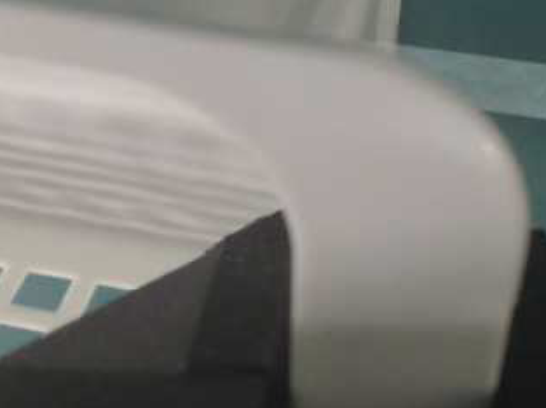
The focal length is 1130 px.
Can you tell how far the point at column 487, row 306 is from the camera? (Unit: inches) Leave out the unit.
3.8

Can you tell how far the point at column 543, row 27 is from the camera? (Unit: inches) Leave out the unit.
7.9

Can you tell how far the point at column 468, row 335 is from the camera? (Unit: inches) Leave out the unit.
3.9

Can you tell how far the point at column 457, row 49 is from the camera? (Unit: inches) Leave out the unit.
8.2

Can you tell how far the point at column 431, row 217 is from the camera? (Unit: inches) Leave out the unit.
3.7

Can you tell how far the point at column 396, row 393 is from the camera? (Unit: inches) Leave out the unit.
4.1

